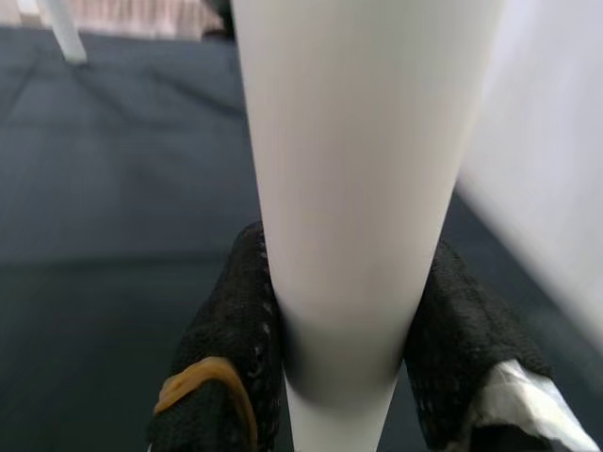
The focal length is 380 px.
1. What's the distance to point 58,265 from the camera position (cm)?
23.2
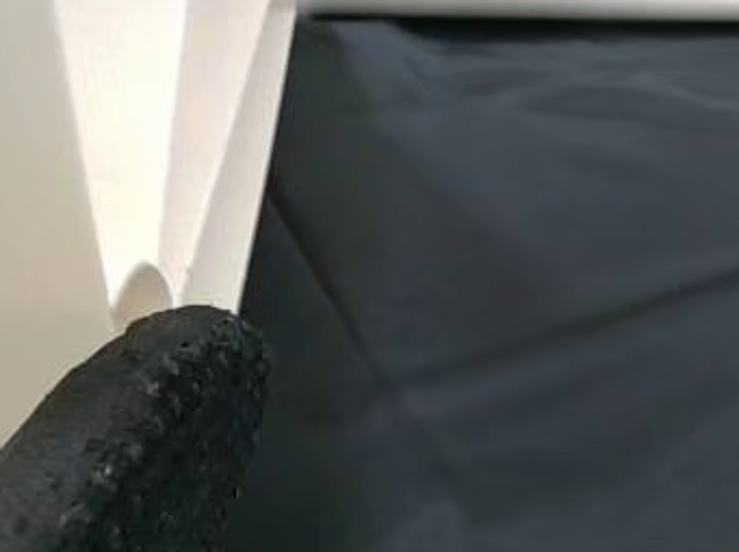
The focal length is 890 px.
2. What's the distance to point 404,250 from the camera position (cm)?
34.7
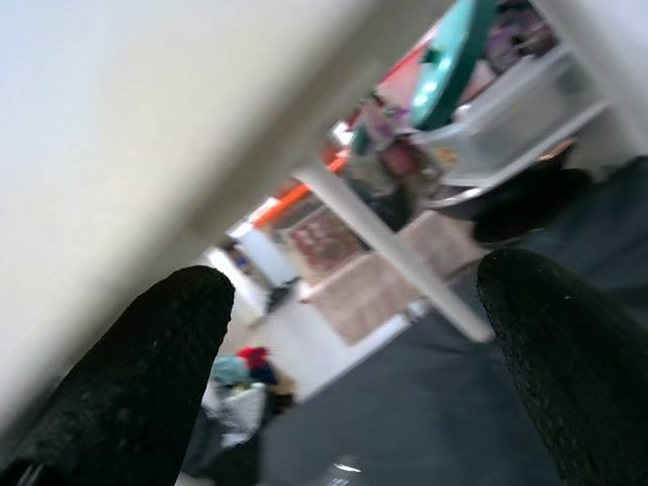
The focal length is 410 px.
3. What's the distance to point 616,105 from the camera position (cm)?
73.3
